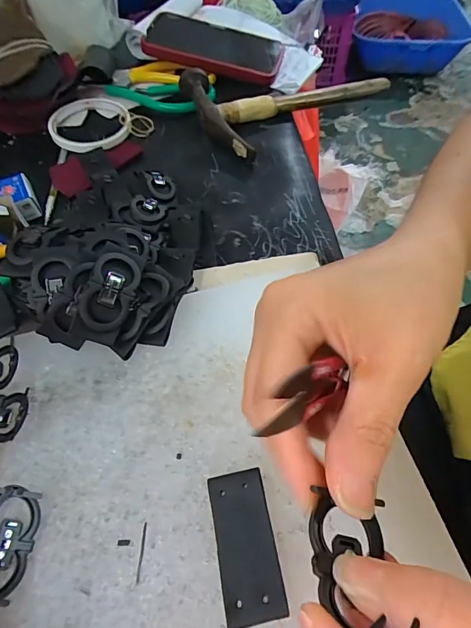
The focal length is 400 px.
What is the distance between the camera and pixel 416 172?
1.575 metres

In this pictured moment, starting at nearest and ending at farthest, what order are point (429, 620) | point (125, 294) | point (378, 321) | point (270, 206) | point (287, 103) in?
1. point (429, 620)
2. point (378, 321)
3. point (125, 294)
4. point (270, 206)
5. point (287, 103)

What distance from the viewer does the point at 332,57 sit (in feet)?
6.254

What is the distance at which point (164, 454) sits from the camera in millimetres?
210

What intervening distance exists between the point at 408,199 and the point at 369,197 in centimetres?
16.1

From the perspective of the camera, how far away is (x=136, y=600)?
177 millimetres

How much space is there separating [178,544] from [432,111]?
6.955ft

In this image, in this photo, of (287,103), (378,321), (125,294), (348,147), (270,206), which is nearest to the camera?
(378,321)

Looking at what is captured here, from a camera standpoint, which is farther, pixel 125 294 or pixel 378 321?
pixel 125 294

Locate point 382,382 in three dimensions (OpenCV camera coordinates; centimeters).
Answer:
(5.2, 2.4, 14.2)

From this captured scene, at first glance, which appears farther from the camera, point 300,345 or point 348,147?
point 348,147

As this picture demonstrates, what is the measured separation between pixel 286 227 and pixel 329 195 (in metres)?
0.720

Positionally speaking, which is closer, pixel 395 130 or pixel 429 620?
pixel 429 620

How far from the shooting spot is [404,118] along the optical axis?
1769 millimetres

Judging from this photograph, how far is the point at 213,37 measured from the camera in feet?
1.741

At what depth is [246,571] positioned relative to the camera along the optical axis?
0.176 metres

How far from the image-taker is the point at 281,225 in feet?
1.140

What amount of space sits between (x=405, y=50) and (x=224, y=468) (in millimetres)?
2132

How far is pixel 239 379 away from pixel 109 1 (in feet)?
1.821

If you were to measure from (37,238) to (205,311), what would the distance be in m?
0.116

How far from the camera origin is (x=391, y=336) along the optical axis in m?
0.144

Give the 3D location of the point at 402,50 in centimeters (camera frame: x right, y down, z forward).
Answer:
(73.4, -116.2, 175.8)

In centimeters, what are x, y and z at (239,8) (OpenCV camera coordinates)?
(0.5, -42.4, 55.5)
